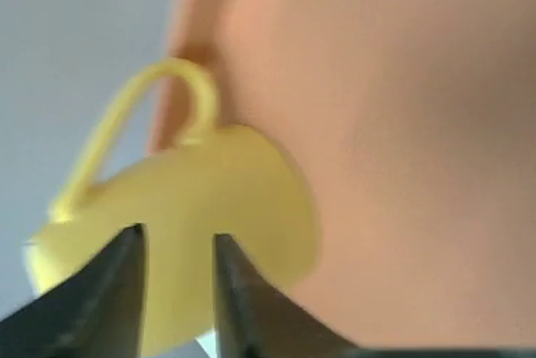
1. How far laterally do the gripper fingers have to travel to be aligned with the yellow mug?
0.015 m right
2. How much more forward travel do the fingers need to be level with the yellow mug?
0.068 m
